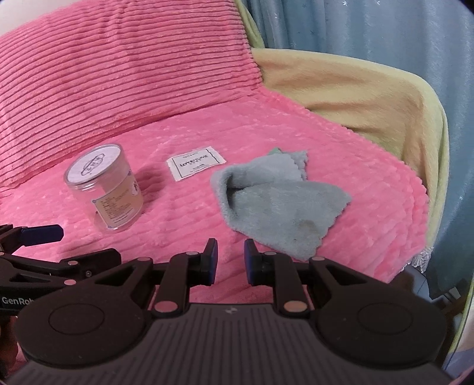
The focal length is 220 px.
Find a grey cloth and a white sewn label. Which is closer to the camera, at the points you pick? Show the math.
Grey cloth: at (281, 204), depth ≈ 22.6 cm
White sewn label: at (194, 163), depth ≈ 34.5 cm
Depths: 22.6 < 34.5
Answer: grey cloth
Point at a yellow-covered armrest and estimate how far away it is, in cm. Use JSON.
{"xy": [355, 98], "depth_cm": 35.8}
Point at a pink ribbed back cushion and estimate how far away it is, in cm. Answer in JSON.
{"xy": [118, 74], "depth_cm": 42.4}
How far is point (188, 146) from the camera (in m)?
0.390
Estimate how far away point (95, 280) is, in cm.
6.4
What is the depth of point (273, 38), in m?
0.573
